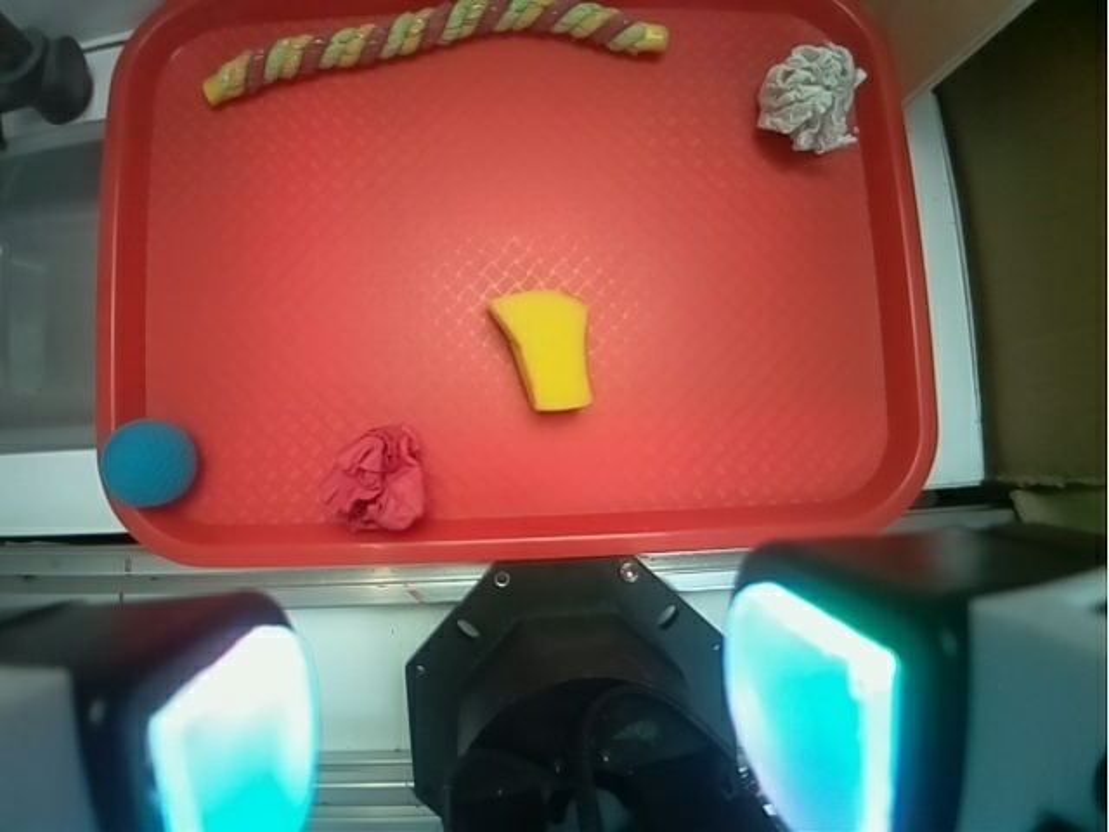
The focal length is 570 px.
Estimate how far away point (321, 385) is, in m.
0.28
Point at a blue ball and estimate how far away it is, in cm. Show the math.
Position in the image: (146, 461)
Opposite edges: (99, 464), (196, 464)
Size in pixels = 196 − 99 = 97 px
True size ≈ 4.1 cm
Depth = focal length × true size / size in pixels = 570 × 4.1 / 97 = 24.1 cm
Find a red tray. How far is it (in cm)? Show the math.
Position in the image: (156, 260)
Opposite edges: (99, 283), (922, 283)
Size in pixels = 922 − 99 = 823 px
True size ≈ 41.2 cm
Depth = focal length × true size / size in pixels = 570 × 41.2 / 823 = 28.5 cm
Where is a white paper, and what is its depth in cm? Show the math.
Position in the image: (813, 97)
Opposite edges: (802, 152), (817, 45)
Size in pixels = √((817 − 802)² + (152 − 45)²) = 108 px
True size ≈ 5.1 cm
Depth = focal length × true size / size in pixels = 570 × 5.1 / 108 = 26.9 cm
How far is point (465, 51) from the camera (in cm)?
29.2
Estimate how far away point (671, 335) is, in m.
0.29
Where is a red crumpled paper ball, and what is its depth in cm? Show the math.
Position in the image: (373, 479)
Opposite edges: (373, 430), (373, 529)
Size in pixels = 529 − 430 = 99 px
True size ≈ 4.7 cm
Depth = focal length × true size / size in pixels = 570 × 4.7 / 99 = 27.1 cm
